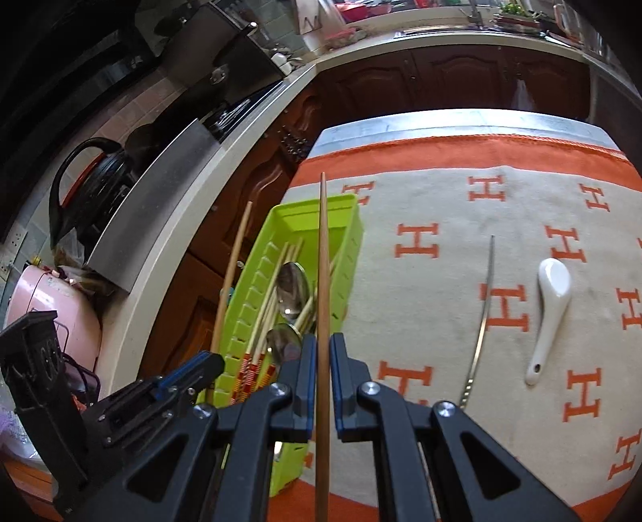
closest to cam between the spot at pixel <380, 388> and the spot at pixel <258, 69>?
The spot at pixel <380, 388>, it seems.
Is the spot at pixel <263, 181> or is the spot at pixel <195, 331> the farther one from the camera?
The spot at pixel <263, 181> is further.
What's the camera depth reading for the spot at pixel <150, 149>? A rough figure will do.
About 660 millimetres from the camera.
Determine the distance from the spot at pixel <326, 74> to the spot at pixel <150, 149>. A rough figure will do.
About 714 millimetres apart.
